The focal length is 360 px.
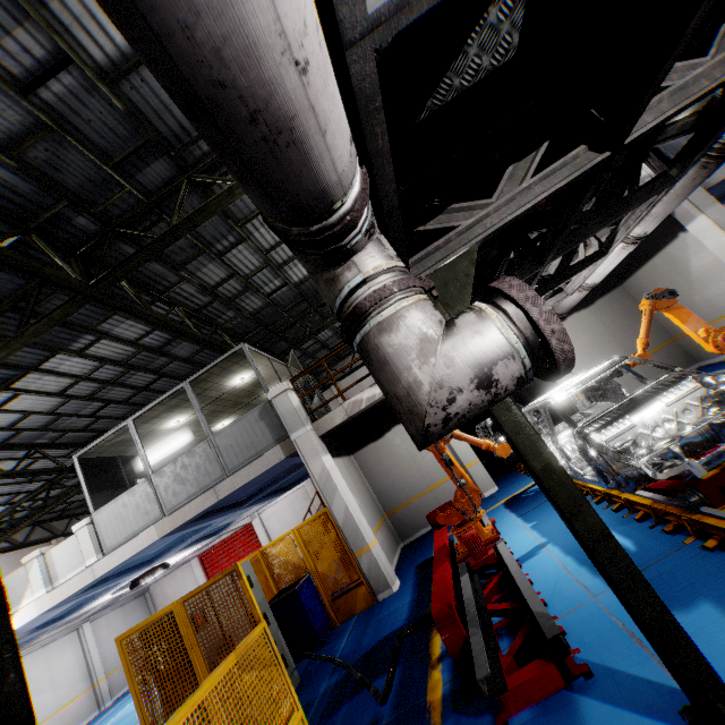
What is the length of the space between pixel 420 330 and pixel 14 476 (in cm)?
1516

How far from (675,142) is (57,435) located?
20508 millimetres

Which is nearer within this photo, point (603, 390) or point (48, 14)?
point (48, 14)

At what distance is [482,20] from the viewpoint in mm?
2244

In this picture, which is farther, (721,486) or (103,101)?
(103,101)

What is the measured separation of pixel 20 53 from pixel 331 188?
651 centimetres

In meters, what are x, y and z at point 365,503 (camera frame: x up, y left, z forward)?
(-4.17, -0.08, 10.71)

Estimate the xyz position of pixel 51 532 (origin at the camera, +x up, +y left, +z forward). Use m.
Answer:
(-8.82, 16.08, 18.75)

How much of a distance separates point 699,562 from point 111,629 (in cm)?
2507

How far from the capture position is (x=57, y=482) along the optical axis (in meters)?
15.4

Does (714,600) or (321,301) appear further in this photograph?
(321,301)

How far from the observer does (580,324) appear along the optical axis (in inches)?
466

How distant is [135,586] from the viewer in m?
15.3

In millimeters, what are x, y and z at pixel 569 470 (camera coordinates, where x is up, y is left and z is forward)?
(-1886, -3605, 6320)

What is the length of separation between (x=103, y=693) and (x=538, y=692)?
74.4ft

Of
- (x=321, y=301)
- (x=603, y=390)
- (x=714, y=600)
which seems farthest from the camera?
(x=321, y=301)

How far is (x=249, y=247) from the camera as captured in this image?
10016 millimetres

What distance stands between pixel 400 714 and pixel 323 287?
4698 mm

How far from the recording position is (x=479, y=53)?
2.44 metres

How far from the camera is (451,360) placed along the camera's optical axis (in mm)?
1678

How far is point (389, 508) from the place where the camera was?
1186 centimetres

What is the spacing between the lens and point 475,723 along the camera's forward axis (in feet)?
10.6

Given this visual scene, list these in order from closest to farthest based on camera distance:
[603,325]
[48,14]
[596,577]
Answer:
[596,577] < [48,14] < [603,325]
